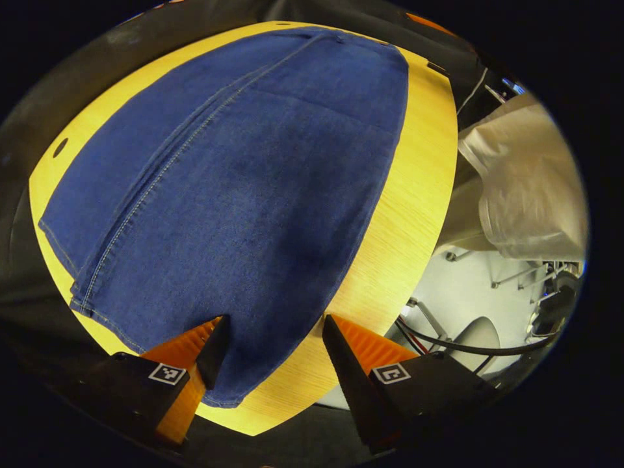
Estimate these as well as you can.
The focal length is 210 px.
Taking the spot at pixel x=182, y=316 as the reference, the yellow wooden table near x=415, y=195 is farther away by 2 inches.
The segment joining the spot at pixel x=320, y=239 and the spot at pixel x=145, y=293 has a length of 5 inches.
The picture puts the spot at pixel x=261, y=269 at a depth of 5 inches.
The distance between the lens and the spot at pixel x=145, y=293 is 4 inches.
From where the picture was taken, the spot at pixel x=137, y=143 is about 5 inches away.
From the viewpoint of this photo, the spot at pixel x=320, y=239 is 5 inches away.
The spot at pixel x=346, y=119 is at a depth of 6 inches.
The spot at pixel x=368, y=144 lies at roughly 6 inches from the camera.
